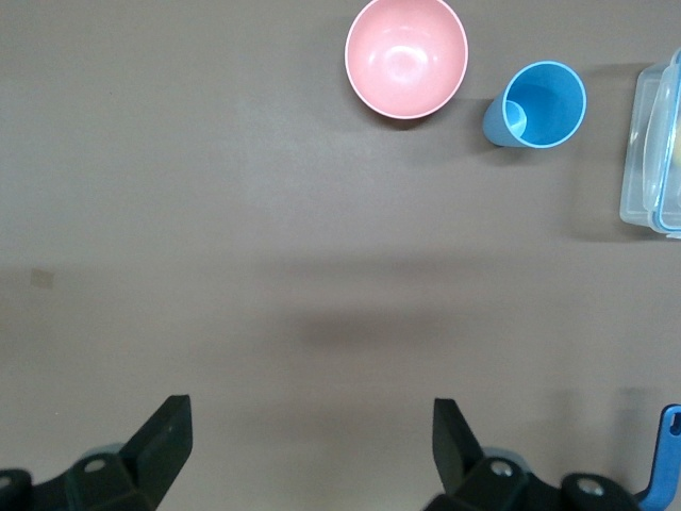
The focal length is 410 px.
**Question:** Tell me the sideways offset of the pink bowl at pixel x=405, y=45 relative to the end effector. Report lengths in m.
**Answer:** right by 0.087 m

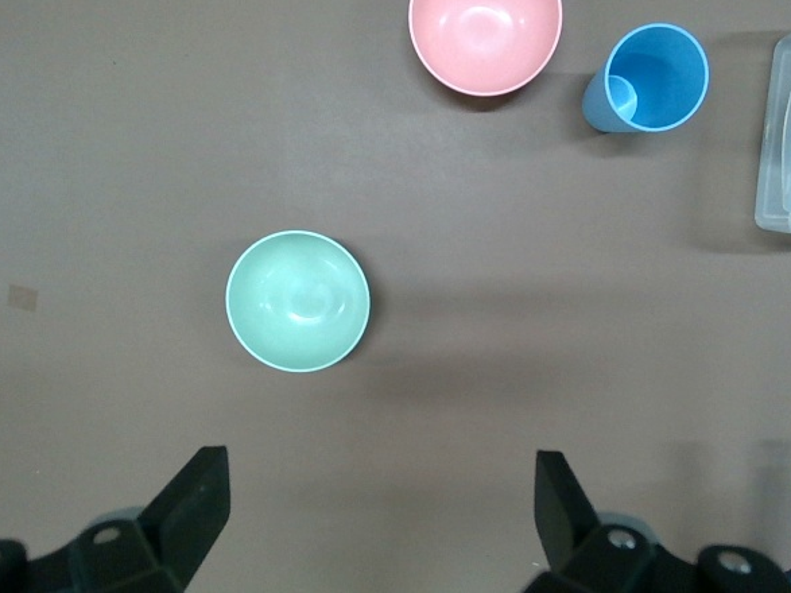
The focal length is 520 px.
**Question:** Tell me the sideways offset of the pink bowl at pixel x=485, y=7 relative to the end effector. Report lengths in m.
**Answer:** right by 0.075 m

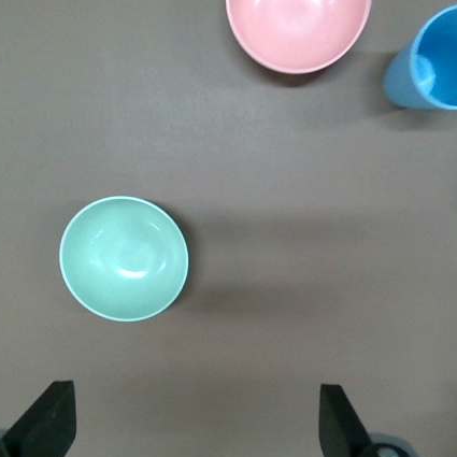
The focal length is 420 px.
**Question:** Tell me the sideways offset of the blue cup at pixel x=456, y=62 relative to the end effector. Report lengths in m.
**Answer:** right by 0.234 m

